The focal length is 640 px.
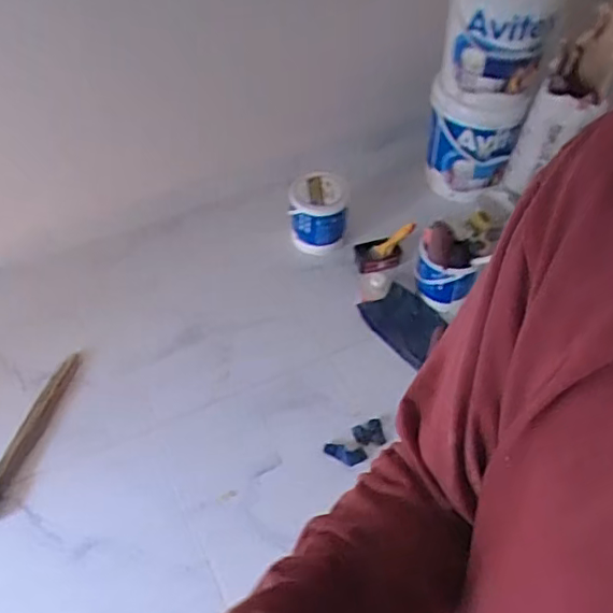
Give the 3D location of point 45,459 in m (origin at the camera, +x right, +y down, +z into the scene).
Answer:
(-0.621, 0.365, 1.530)

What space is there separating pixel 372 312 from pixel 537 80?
790 millimetres

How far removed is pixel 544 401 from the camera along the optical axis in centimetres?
25.6

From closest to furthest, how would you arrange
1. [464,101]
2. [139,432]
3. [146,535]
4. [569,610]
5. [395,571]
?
[569,610], [395,571], [146,535], [139,432], [464,101]

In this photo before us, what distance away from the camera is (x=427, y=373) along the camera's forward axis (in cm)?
40.8

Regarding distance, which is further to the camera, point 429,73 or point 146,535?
point 429,73

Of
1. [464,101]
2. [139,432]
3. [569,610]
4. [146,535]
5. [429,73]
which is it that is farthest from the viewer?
[429,73]

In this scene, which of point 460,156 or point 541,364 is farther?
point 460,156

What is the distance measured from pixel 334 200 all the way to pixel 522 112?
594 mm

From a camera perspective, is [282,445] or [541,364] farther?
[282,445]

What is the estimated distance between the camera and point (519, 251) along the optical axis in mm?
281

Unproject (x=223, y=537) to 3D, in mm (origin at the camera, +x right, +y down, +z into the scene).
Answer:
(-187, 517, 1441)

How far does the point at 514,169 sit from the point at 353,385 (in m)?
0.823

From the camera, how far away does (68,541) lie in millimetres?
1443

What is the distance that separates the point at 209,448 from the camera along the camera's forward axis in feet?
5.165

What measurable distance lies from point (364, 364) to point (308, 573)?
139.6 cm

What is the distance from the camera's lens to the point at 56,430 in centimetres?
158.2

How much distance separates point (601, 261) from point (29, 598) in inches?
57.73

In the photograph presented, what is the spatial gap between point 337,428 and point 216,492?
1.091 feet

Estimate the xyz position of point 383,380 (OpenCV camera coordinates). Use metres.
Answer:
(0.203, 0.194, 1.693)

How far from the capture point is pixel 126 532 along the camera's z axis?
1.458 m

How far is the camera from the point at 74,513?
1481 mm

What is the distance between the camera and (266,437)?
5.203 feet
